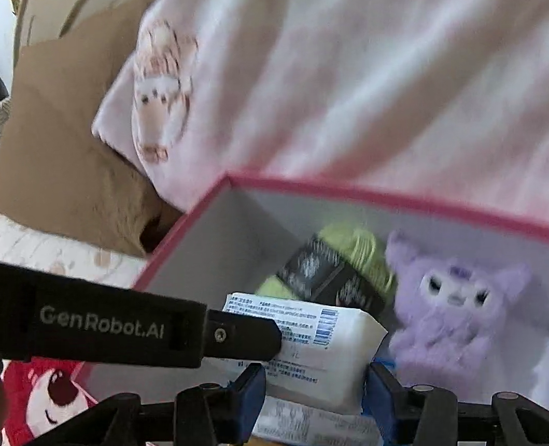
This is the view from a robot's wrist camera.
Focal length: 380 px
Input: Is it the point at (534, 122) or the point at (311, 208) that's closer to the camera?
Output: point at (534, 122)
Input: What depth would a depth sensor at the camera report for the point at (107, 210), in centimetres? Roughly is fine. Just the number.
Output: 40
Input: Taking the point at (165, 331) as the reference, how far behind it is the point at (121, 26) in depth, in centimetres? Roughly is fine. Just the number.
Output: 30
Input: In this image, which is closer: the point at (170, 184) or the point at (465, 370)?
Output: point at (465, 370)
